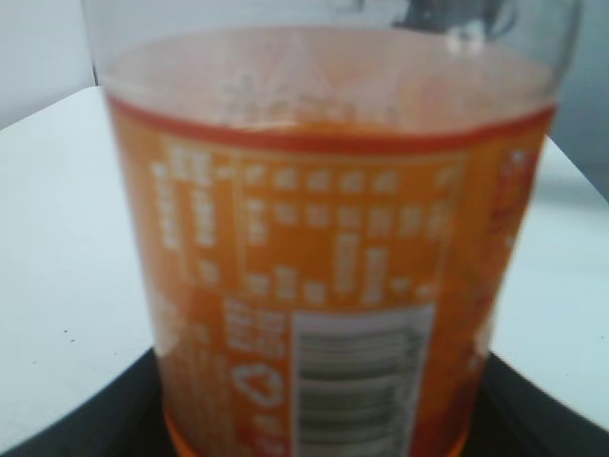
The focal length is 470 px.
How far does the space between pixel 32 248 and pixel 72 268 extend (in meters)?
0.040

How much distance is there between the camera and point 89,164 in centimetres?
42.2

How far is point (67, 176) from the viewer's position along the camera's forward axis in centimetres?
39.8

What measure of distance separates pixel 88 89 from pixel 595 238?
60.4cm

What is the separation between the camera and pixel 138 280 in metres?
0.276

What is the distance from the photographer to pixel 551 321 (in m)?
0.254

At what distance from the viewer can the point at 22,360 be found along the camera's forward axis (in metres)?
0.220

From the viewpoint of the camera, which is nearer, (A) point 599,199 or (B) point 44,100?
(A) point 599,199

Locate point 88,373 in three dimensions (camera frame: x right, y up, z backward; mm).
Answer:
(-98, -73, -215)

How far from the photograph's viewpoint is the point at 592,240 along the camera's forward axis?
1.074 feet

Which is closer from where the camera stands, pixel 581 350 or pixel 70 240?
pixel 581 350

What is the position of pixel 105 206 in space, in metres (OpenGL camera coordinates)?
(-0.150, 0.005, -0.355)

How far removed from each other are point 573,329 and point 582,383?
38 millimetres

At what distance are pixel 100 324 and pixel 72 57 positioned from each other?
1.598 feet

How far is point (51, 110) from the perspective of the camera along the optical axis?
551 mm

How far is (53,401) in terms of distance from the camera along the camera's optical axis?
0.201 meters

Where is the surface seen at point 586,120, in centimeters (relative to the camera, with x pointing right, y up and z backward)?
(32.2, 10.6, -53.9)

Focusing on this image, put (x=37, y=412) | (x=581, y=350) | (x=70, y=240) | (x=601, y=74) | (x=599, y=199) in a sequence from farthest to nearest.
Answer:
(x=601, y=74), (x=599, y=199), (x=70, y=240), (x=581, y=350), (x=37, y=412)

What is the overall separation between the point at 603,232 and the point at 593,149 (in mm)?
260

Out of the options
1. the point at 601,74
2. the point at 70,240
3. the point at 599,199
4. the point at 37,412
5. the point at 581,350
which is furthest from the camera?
the point at 601,74

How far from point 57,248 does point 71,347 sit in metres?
0.098

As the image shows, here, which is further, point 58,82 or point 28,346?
point 58,82

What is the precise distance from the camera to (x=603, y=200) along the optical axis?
1.255 feet
